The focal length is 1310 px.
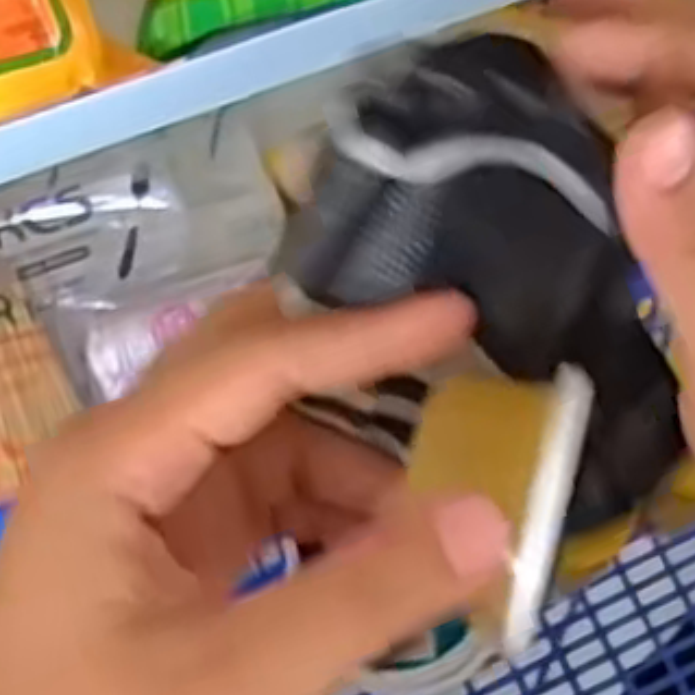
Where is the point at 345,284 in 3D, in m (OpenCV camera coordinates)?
(0.000, -0.013, 0.260)

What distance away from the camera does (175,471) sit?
0.834ft

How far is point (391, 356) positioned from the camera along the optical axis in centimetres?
26.4

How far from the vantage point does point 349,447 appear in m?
0.300

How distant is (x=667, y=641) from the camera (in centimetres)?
43.6

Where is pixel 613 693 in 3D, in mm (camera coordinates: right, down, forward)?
(87, 112, 430)

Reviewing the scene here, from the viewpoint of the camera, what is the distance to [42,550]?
9.79 inches

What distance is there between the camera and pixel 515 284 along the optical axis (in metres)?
0.271

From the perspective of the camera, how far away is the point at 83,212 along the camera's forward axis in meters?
0.839

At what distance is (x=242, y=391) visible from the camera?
25.7cm

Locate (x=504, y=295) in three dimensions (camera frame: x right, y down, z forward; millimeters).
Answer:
(33, -11, 272)

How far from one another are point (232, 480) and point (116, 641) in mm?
63

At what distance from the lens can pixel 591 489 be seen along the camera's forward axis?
319 mm
